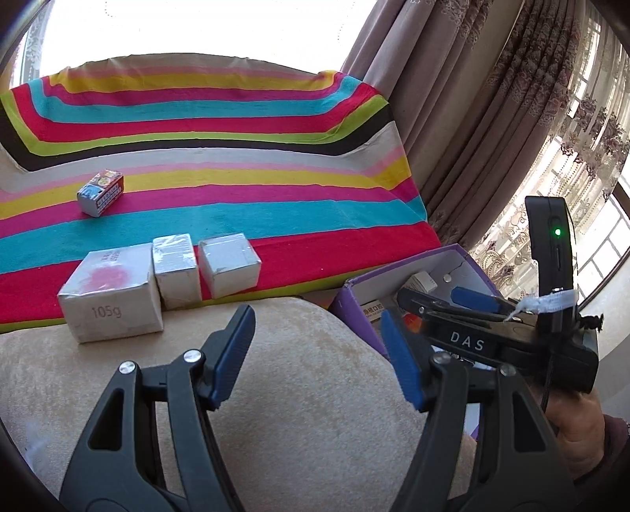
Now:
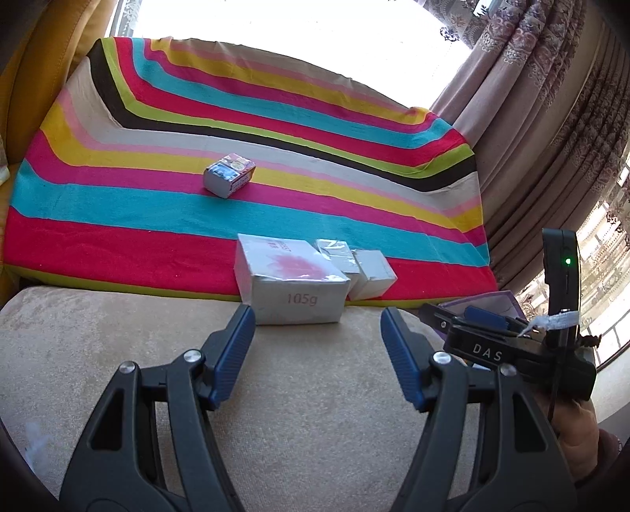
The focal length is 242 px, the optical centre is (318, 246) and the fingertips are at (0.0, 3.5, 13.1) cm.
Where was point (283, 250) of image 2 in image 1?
[109, 261]
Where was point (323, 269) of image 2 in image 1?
[129, 275]
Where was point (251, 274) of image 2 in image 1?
[59, 292]
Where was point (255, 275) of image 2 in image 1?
[60, 294]
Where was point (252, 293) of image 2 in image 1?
[66, 313]
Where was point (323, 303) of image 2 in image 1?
[128, 313]
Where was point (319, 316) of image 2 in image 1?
[132, 327]
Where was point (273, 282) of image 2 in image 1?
[72, 299]
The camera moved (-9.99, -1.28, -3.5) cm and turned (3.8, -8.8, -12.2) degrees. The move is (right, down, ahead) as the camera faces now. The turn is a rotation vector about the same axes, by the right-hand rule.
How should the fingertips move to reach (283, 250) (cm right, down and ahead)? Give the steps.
Match in image 1: (109, 261)
Lens distortion: too large to triangulate
Depth by eye ≈ 17.2 cm
Right of the camera = (x − centre x) × depth ÷ focal length = (283 − 318) × 17.2 ÷ 242 = -2.5 cm
Down from the camera = (y − centre y) × depth ÷ focal length = (250 − 246) × 17.2 ÷ 242 = 0.3 cm
From the fingertips = (right, down, depth) − fingertips = (-2.5, 0.3, 17.2) − (0.0, 3.5, 13.1) = (-2.5, -3.2, 4.1) cm
Between the fingers? no
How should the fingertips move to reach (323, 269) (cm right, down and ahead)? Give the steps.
Match in image 1: (129, 275)
Lens distortion: too large to triangulate
Depth by eye ≈ 15.9 cm
Right of the camera = (x − centre x) × depth ÷ focal length = (323 − 318) × 15.9 ÷ 242 = 0.3 cm
Down from the camera = (y − centre y) × depth ÷ focal length = (269 − 246) × 15.9 ÷ 242 = 1.5 cm
From the fingertips = (right, down, depth) − fingertips = (0.3, 1.5, 15.9) − (0.0, 3.5, 13.1) = (0.3, -2.0, 2.8) cm
Between the fingers? no
